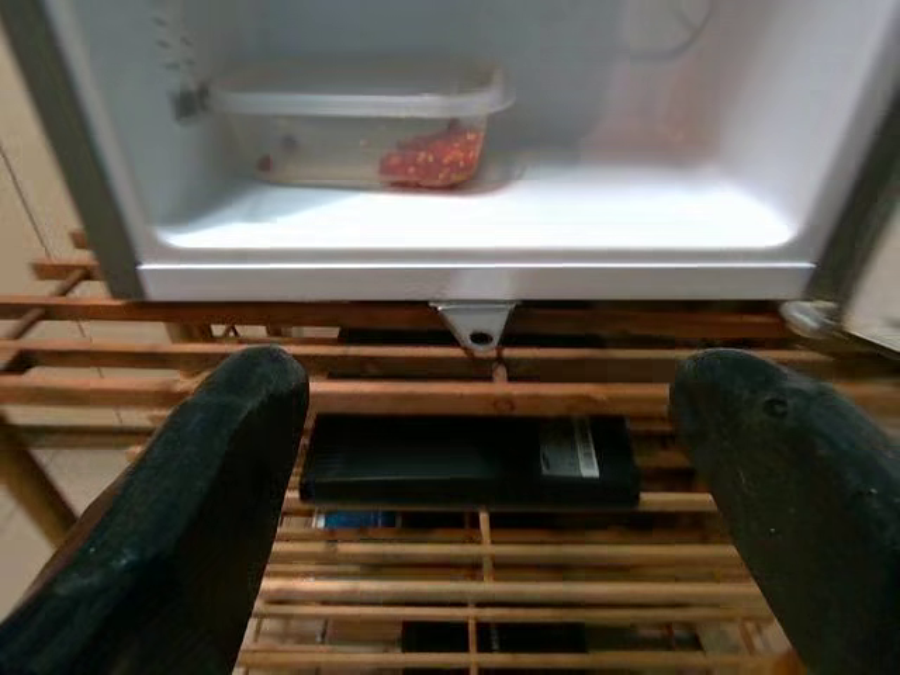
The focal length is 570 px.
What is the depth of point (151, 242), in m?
0.309
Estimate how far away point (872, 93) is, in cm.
25.4
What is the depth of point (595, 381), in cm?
30.2
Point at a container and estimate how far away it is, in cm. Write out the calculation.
Location: (373, 123)
Edge pixels: (229, 123), (485, 123)
Size in pixels = 485 - 229 = 256 px
Physical size ≈ 16.2 cm
Distance = focal length · physical size / size in pixels = 570 · 16.2 / 256 = 36.1 cm
